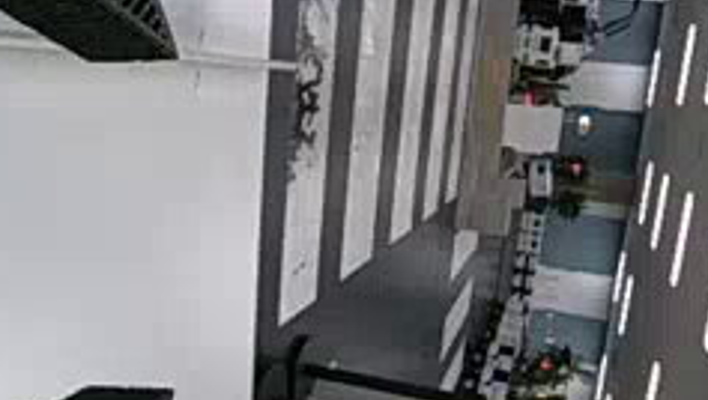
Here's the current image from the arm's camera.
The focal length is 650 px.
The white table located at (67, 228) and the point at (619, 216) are 14.04 m apart.
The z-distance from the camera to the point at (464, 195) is 6.83 m.
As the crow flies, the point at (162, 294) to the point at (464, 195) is 6.37 m.
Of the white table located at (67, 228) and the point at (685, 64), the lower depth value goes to the white table located at (67, 228).
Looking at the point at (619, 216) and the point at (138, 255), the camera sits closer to the point at (138, 255).
